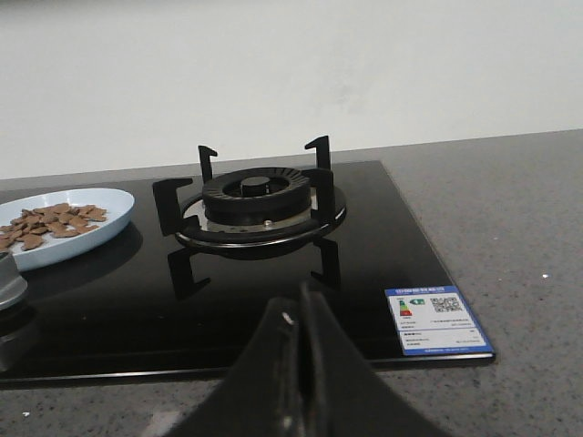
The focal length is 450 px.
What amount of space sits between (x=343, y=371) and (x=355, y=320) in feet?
0.66

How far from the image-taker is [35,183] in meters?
0.70

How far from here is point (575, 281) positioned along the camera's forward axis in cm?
30.4

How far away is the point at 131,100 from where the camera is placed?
27.95 inches

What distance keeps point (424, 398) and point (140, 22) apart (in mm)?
643

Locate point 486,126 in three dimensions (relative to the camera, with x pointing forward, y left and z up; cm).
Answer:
(71.7, -31.4, 13.0)

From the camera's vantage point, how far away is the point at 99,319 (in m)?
0.30

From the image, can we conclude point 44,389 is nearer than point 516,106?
Yes

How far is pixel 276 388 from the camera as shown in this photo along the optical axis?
0.07 metres

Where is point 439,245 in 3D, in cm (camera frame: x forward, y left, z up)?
(37.2, -12.5, -3.1)

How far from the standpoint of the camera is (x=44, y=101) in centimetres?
71.2

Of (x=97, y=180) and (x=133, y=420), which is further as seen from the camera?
(x=97, y=180)

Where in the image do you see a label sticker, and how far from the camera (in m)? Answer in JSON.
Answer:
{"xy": [438, 320], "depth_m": 0.264}

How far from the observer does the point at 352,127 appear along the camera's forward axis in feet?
2.37

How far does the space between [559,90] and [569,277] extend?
0.50 m

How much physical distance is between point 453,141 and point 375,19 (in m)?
0.22

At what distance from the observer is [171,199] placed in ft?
1.29
